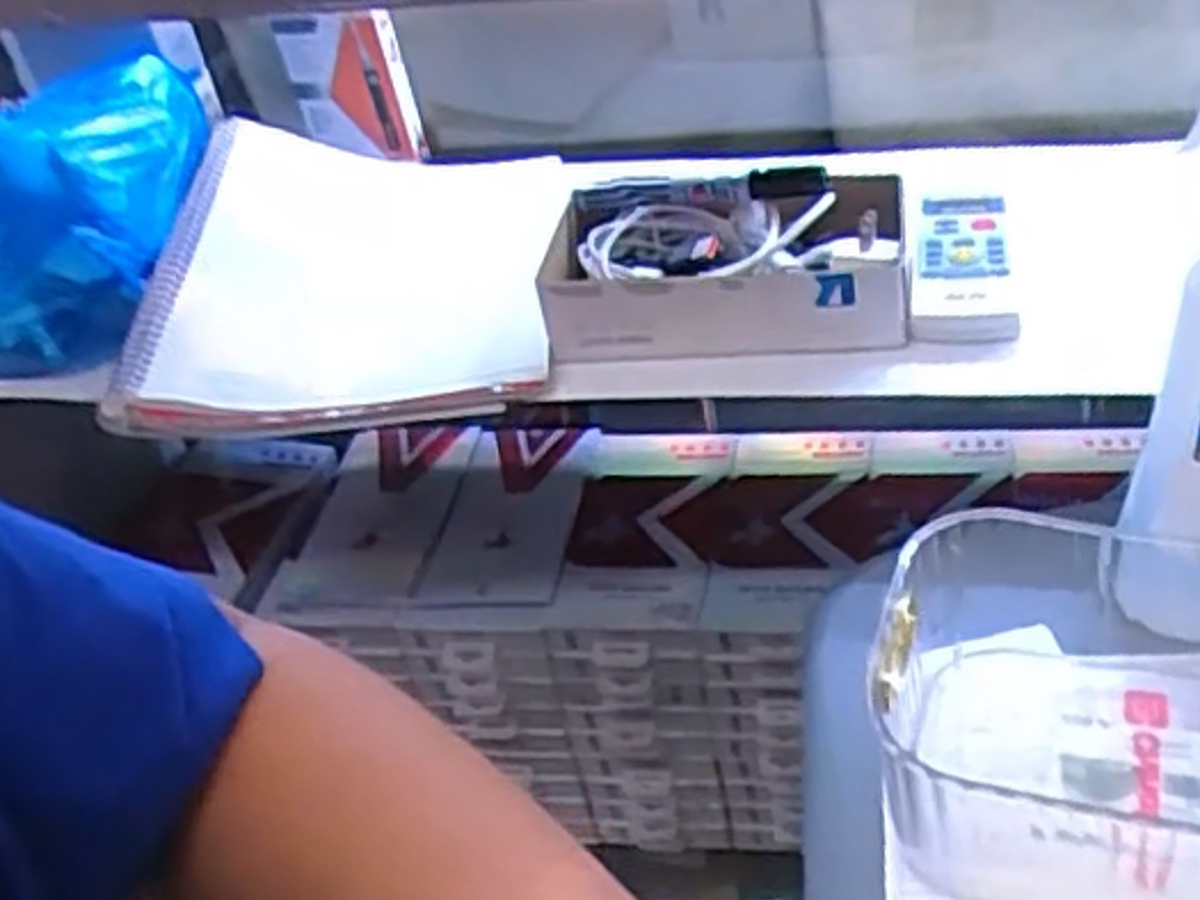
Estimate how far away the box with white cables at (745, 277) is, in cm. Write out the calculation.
Opposite edges: (537, 275), (907, 261)
True span: about 18.9 cm
Span in the image = sqrt((907 - 537)^2 + (275 - 261)^2) = 370 px
Focal length: about 1290 px
Depth = focal length * true span / span in the image = 1290 * 18.9 / 370 = 65.9 cm
